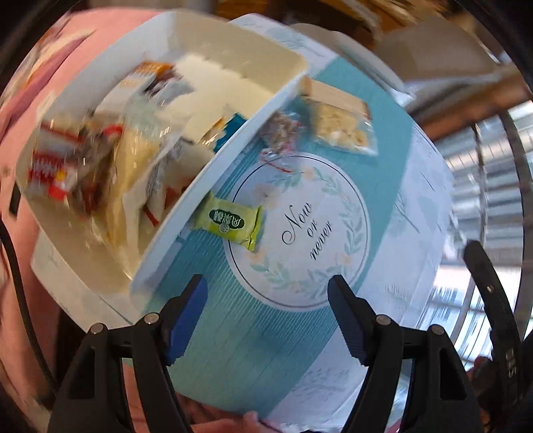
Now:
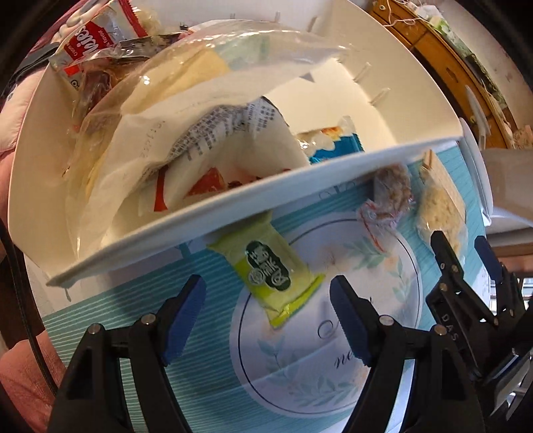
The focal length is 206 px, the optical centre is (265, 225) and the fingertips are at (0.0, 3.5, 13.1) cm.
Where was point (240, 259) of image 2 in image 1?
[209, 224]
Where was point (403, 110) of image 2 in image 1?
[264, 71]
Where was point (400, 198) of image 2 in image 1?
[285, 134]
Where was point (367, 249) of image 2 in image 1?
[285, 175]
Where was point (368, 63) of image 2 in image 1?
[225, 51]
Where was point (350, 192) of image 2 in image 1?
[254, 149]
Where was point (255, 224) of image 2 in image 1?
[206, 202]
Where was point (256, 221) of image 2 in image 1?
[206, 200]
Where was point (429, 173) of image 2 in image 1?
[310, 98]
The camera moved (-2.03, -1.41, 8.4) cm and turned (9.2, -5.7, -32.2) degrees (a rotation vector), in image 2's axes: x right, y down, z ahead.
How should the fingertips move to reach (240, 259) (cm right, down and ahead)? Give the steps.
Same point in image 1: (209, 224)
Lens distortion: small
Without the rotation = (209, 224) rotated by (-9.2, 5.7, 32.2) degrees = (229, 232)
Disparity in y = 232 − 259 = -27 px
Pixels from centre = 232 − 225 = 7 px
Depth = (focal length × move down − pixels from centre × move ahead) / disparity = (206 × (-1.41) − 7 × 8.4) / (-27) = (-290.46 − 58.8) / (-27) = -349.26 / (-27) = 12.9 cm
Right of the camera = (x − centre x) × depth / focal length = (240 − 265) × 12.9 / 206 = -1.6 cm
Down from the camera = (y − centre y) × depth / focal length = (259 − 225) × 12.9 / 206 = 2.1 cm
From the fingertips = (right, down, depth) − fingertips = (-1.6, 2.1, 12.9) − (0.0, 3.5, 13.1) = (-1.6, -1.4, -0.2) cm
Between the fingers? maybe
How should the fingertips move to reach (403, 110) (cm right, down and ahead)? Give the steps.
Same point in image 1: (264, 71)
Lens distortion: too large to triangulate
Depth ≈ 14.5 cm
Right of the camera ≈ 13.7 cm
Down from the camera ≈ -11.5 cm
From the fingertips = (right, down, depth) − fingertips = (13.7, -11.5, 14.5) − (0.0, 3.5, 13.1) = (13.7, -15.0, 1.4) cm
Between the fingers? no
